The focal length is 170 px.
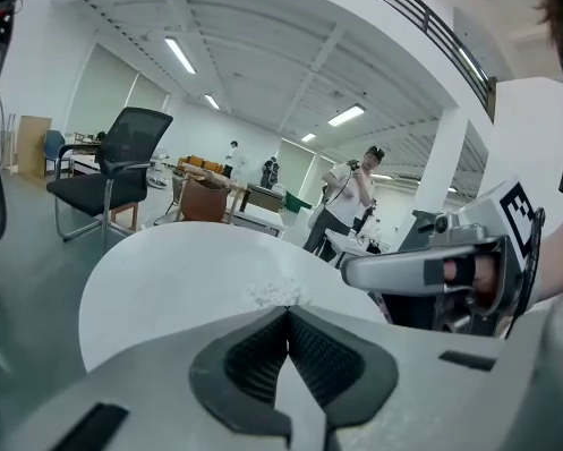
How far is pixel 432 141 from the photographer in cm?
234.7

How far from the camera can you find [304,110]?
148.04 inches

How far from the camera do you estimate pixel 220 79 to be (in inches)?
131.10

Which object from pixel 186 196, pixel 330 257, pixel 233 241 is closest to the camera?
pixel 233 241

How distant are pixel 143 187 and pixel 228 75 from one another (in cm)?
379.7

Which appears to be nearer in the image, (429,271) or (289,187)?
(429,271)

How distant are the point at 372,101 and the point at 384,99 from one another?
0.865 ft

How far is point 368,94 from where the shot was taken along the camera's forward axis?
2.167 m

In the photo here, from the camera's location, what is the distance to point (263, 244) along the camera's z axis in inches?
17.73

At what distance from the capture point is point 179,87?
156.11 inches

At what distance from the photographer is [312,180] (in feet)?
16.053

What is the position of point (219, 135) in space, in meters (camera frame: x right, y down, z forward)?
(-1.886, -2.710, 4.643)

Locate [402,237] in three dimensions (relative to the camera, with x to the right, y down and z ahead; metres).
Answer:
(1.303, 0.134, 1.614)

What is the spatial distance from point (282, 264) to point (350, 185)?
1687mm

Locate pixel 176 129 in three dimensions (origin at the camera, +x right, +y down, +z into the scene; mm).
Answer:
(-3322, -2992, 4475)

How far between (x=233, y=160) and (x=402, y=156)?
15.533 ft

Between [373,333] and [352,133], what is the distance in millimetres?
4925

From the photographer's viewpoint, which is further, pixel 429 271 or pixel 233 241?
pixel 233 241

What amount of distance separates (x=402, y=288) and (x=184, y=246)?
0.328 meters

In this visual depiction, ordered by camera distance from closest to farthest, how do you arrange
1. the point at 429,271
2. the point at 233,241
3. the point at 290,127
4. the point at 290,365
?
the point at 429,271
the point at 290,365
the point at 233,241
the point at 290,127

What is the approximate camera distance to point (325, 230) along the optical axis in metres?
1.944

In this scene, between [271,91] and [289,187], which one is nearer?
[271,91]

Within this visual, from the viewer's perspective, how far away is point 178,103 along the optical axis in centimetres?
418.4
